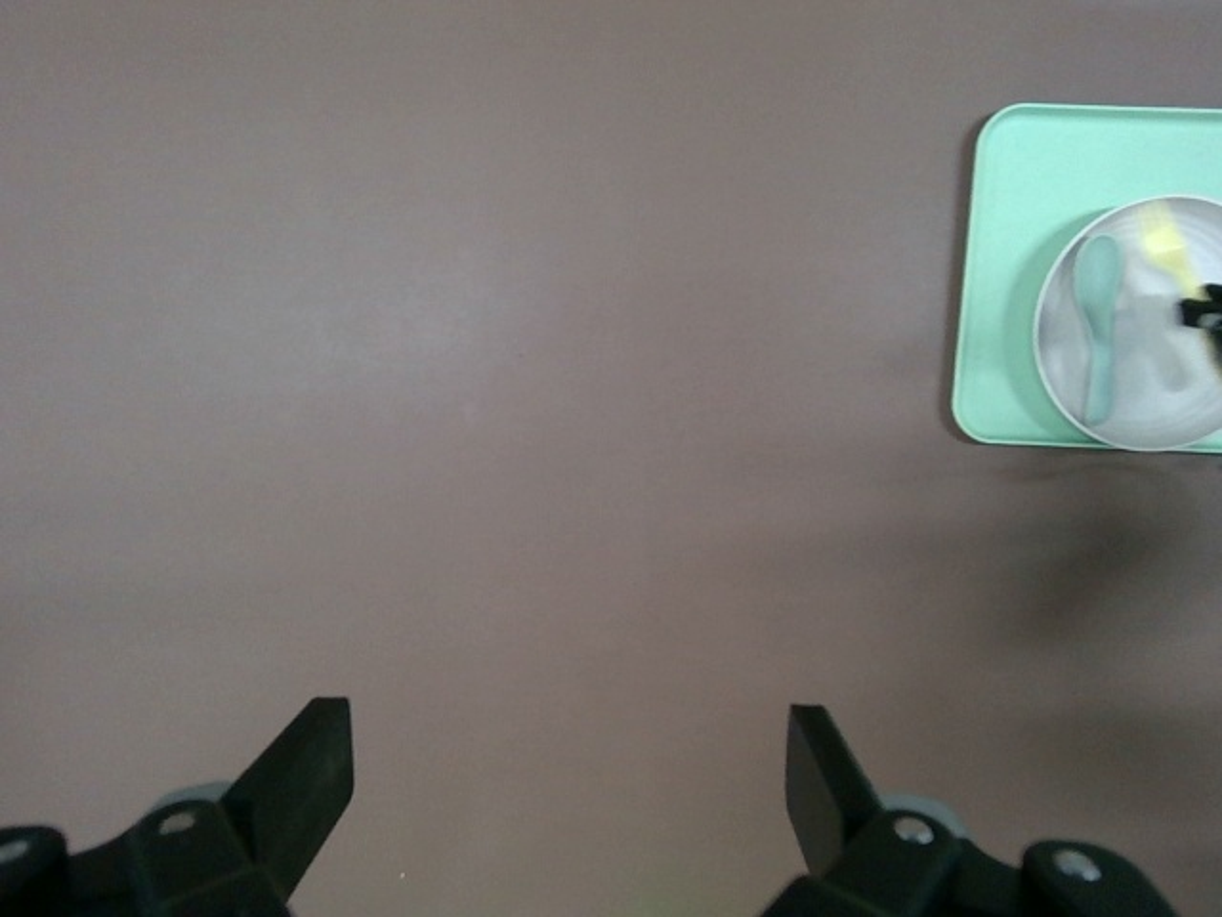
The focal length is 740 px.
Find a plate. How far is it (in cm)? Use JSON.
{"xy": [1146, 381], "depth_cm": 59.5}
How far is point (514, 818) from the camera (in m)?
0.660
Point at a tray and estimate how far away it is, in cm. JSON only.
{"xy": [1012, 249], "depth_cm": 59.5}
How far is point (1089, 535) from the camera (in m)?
0.622
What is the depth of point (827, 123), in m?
0.588
